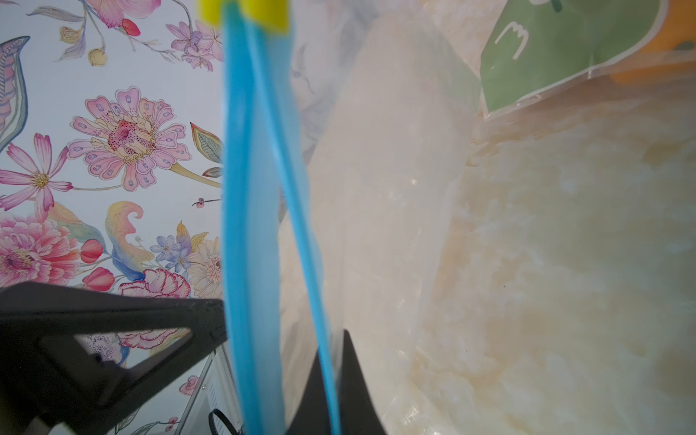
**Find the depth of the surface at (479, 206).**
0.25 meters

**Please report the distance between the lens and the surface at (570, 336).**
0.18 meters

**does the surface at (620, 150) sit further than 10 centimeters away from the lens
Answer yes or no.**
yes

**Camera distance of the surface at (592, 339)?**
0.17 meters

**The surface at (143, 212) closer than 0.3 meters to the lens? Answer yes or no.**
no

